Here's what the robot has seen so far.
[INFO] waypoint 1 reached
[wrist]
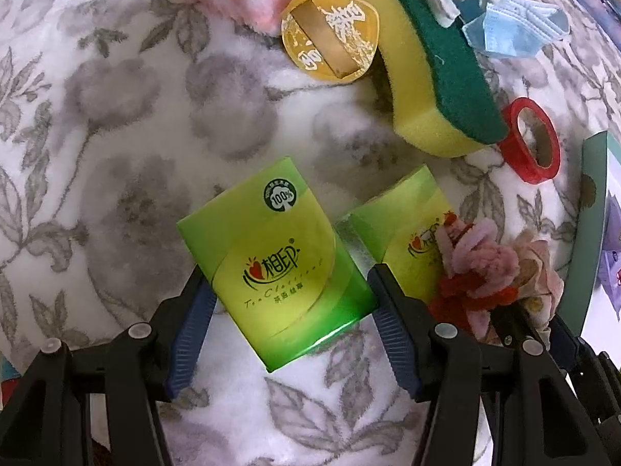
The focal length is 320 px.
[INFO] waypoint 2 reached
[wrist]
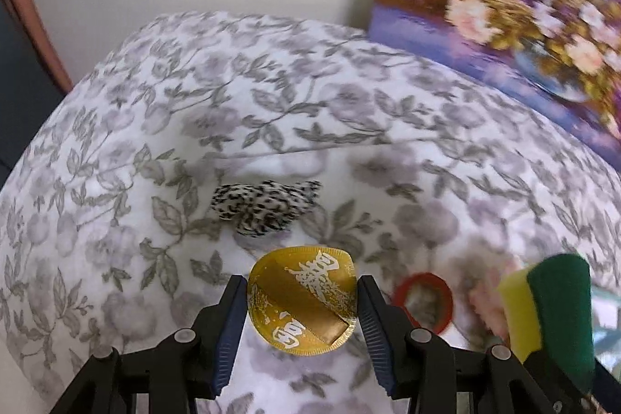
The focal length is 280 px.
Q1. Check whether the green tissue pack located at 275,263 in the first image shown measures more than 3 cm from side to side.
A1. yes

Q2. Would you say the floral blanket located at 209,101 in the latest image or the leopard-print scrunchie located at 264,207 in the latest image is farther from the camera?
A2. The floral blanket is farther.

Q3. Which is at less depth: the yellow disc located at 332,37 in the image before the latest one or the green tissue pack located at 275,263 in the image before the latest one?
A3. The green tissue pack is closest.

